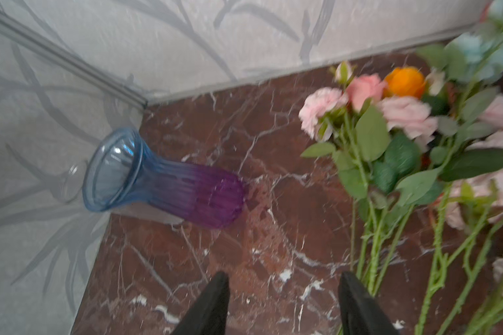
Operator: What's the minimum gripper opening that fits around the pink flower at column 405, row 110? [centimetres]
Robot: 3.7 centimetres
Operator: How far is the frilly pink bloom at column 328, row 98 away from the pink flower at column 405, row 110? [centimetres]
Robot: 9.5 centimetres
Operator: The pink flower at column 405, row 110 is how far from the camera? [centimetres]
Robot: 25.6 centimetres
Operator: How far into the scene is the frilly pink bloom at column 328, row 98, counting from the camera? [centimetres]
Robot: 30.4 centimetres
